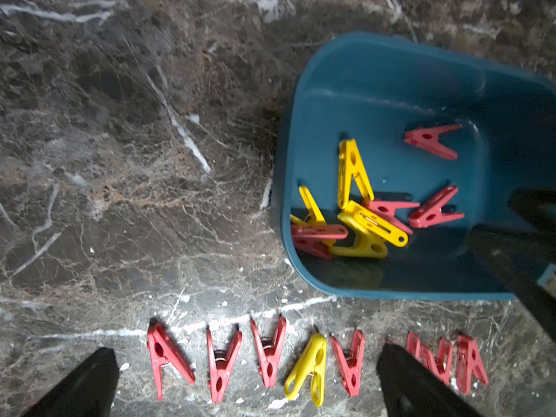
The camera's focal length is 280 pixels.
Were the red clothespin at (165, 354) swapped with the yellow clothespin at (312, 363), would the red clothespin at (165, 354) move toward the left side of the frame?

No.

Suppose a detector swapped the horizontal pixel positions of the red clothespin at (165, 354) and the yellow clothespin at (312, 363), with x growing rightward. Would the x-value it gives the red clothespin at (165, 354) be too small or too large?

Too large.

